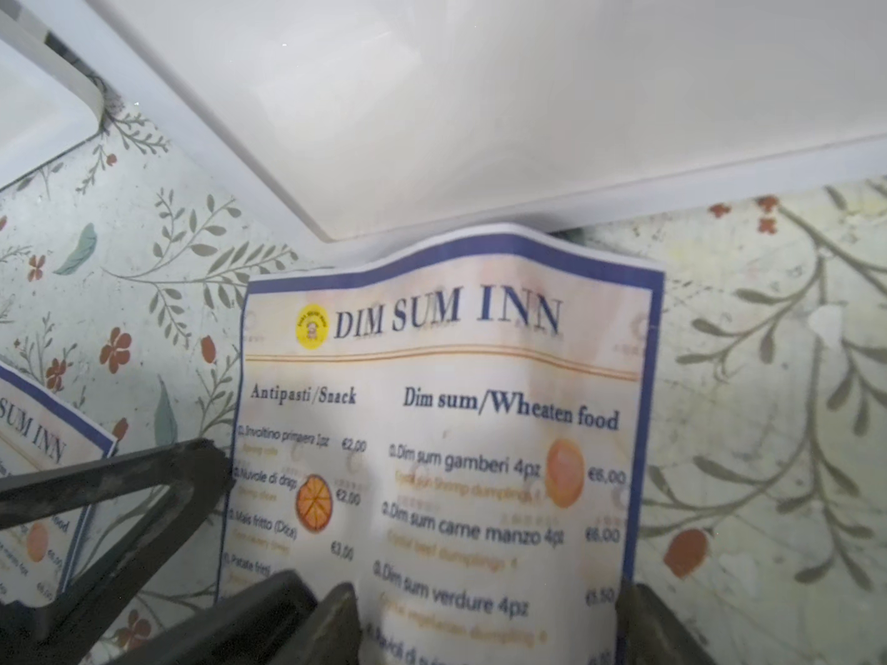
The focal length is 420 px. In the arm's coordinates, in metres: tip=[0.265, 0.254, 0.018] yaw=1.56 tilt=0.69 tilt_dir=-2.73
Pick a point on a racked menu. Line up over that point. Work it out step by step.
Racked menu: pixel (446, 386)
Spot straight below the gripper: (499, 608)
Offset right in the image ~ -0.009 m
Offset up in the image ~ 0.046 m
Image right, in the arm's axes = (cos(yaw), sin(yaw)) = (cos(1.56), sin(1.56)) = (0.011, 1.000)
Image up, in the arm's axes = (-sin(yaw), cos(yaw)) = (-1.000, 0.011)
Move = offset right * image right + offset up * image up = -0.009 * (0.011, 1.000) + 0.046 * (-1.000, 0.011) = (-0.046, -0.008) m
Target = tip + move = (0.265, 0.254) + (-0.046, -0.008) = (0.219, 0.246) m
Length of the move = sqrt((-0.046)**2 + (-0.008)**2) = 0.047 m
Lined up already (within 0.02 m)? 0.047 >= 0.02, so no
